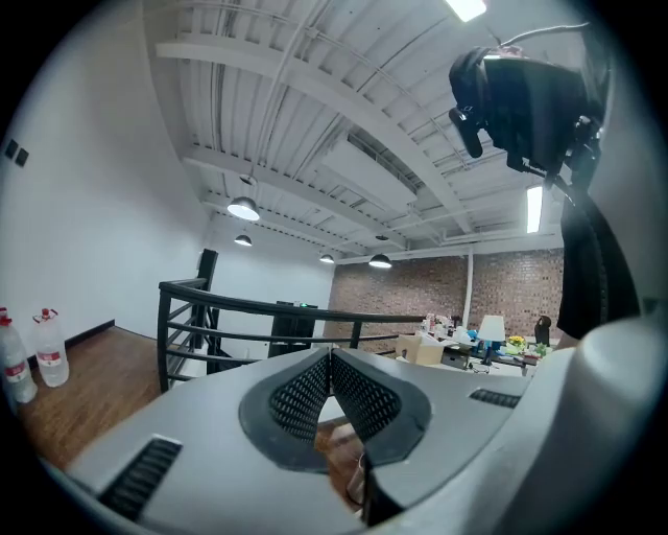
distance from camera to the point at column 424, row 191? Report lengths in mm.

I'd estimate 2387 mm.

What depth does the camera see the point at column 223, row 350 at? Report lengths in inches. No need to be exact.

158 in or so.

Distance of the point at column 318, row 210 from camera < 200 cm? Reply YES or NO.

NO

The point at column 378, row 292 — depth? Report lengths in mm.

Estimated at 5199 mm.

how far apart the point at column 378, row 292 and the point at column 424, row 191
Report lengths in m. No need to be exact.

It's about 3.58 m.

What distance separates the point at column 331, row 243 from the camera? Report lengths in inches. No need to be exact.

It's about 213 in away.

